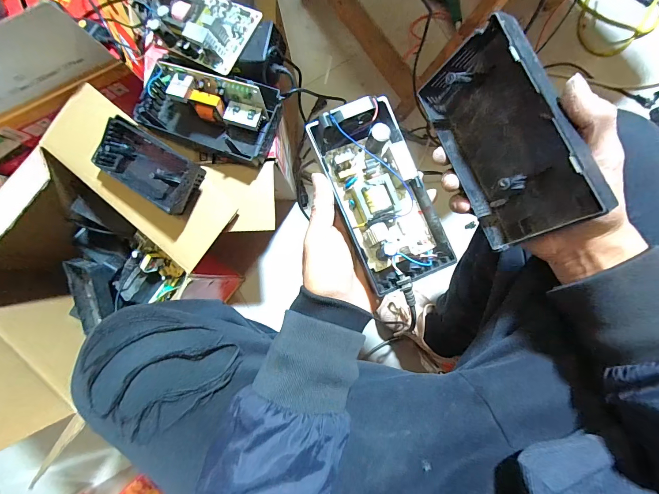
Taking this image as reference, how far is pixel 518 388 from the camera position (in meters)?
0.310

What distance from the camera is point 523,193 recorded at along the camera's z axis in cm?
26.6

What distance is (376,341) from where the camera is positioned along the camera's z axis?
765mm

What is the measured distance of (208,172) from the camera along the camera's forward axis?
20.52 inches

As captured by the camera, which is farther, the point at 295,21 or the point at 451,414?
the point at 295,21

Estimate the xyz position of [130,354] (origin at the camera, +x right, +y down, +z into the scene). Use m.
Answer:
(-0.168, 0.090, 0.266)

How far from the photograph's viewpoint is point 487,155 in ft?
0.931

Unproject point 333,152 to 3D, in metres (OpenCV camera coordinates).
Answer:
(0.004, -0.092, 0.306)

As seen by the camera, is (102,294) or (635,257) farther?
(102,294)

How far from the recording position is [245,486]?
22.9cm

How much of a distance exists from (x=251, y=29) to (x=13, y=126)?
0.495 m

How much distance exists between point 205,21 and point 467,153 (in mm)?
428

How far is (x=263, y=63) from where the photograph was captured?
0.483 metres

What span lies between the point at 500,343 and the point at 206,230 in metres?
0.451

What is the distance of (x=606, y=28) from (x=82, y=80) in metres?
1.156

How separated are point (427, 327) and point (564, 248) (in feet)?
1.249

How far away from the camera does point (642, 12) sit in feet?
2.542

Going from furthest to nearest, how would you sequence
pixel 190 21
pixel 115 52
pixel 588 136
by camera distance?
pixel 115 52 > pixel 190 21 > pixel 588 136

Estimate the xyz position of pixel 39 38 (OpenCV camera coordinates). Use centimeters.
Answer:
(-45.7, -33.0, 49.9)

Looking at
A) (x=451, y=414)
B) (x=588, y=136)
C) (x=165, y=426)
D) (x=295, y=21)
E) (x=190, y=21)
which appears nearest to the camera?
(x=588, y=136)

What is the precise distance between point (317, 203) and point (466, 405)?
0.243 m

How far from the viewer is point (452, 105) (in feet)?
0.981
